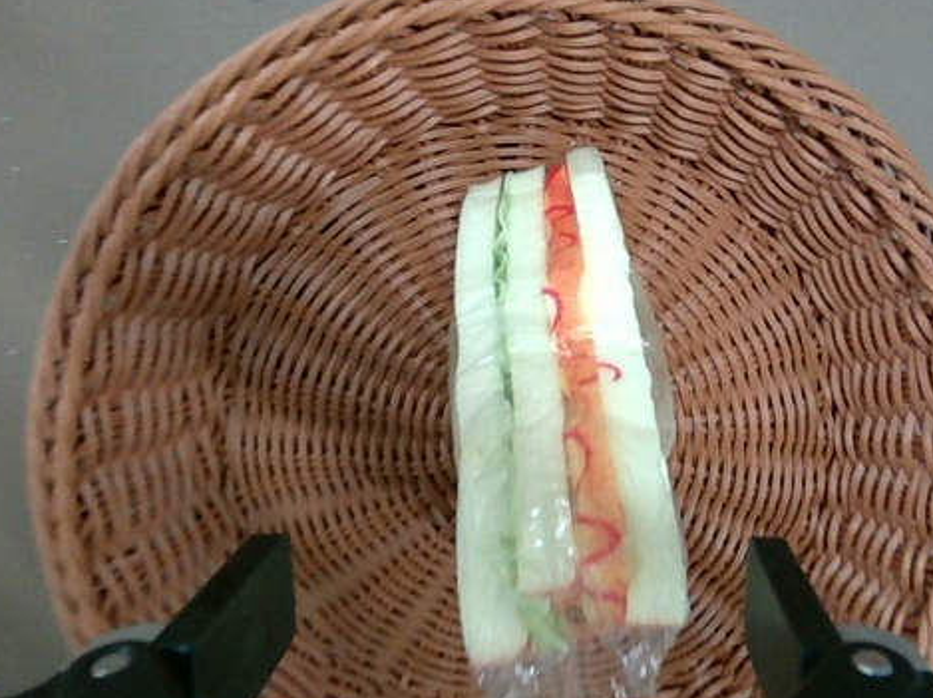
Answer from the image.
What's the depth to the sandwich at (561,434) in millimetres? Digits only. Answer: 182
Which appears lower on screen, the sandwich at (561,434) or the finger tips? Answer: The finger tips.
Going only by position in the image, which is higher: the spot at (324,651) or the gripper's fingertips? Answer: The gripper's fingertips.
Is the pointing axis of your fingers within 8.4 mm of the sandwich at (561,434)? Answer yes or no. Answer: No.
